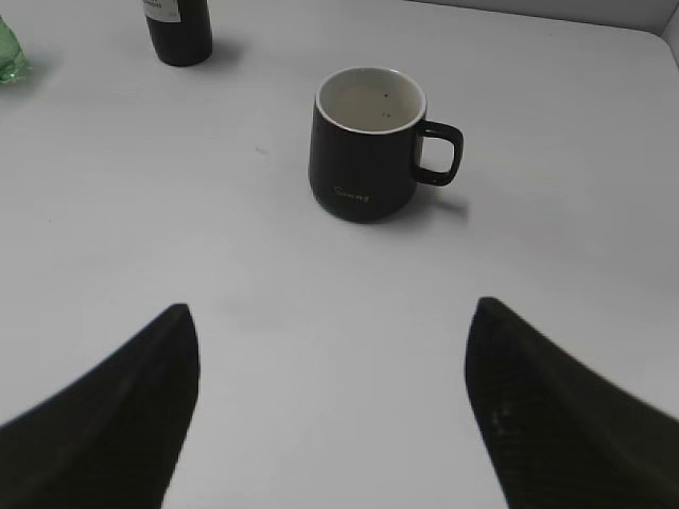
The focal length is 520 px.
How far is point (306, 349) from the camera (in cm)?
33.7
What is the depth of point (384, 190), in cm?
38.0
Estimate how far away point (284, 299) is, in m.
0.358
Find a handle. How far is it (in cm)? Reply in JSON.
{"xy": [430, 129], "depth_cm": 36.7}
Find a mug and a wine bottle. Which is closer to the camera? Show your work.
Mug: at (345, 177), depth ≈ 37.3 cm
Wine bottle: at (180, 31), depth ≈ 49.0 cm
Compare the depths: 37.3 < 49.0
Closer to the camera: mug
